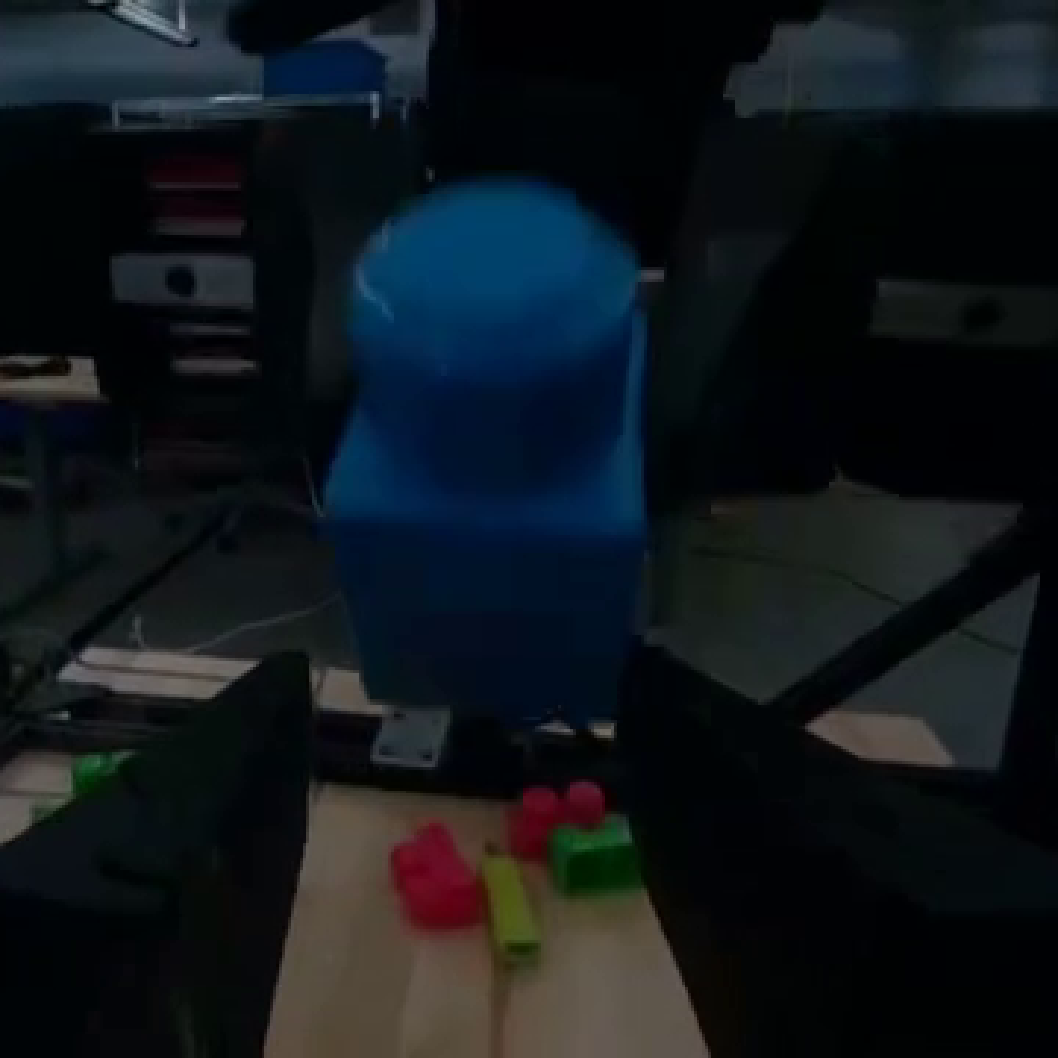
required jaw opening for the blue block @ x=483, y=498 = 1 inch.
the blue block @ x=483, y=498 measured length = 2 inches.
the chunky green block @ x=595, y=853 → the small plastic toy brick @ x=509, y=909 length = 3 inches.
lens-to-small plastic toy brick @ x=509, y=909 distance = 22 inches.
